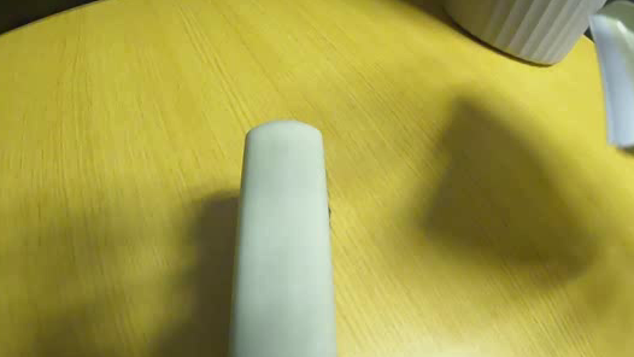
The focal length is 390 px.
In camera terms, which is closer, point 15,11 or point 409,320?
point 409,320

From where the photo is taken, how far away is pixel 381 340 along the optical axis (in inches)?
7.39

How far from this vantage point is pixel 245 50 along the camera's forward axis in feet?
1.057

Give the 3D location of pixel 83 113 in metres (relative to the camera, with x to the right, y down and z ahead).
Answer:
(-0.179, -0.063, 0.258)

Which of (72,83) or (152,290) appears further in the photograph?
(72,83)

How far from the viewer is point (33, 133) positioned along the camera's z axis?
239mm

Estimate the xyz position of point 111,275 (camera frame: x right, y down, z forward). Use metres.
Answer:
(-0.115, 0.060, 0.187)

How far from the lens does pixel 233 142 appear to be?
25.6cm

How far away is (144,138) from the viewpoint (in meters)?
0.250

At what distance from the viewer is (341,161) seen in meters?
0.258

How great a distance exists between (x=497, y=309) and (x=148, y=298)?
0.206 meters

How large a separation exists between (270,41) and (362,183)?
0.185 m

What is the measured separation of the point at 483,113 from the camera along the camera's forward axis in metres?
0.317

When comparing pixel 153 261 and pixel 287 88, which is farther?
pixel 287 88

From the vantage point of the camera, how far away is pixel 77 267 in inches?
7.34

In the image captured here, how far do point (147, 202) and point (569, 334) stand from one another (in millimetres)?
297

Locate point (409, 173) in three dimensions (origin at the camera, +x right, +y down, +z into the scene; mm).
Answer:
(64, -5, 260)

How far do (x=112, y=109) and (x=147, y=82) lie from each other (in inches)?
1.56

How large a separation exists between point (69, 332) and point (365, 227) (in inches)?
7.35

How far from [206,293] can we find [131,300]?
0.042m

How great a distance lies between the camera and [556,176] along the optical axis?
285 millimetres
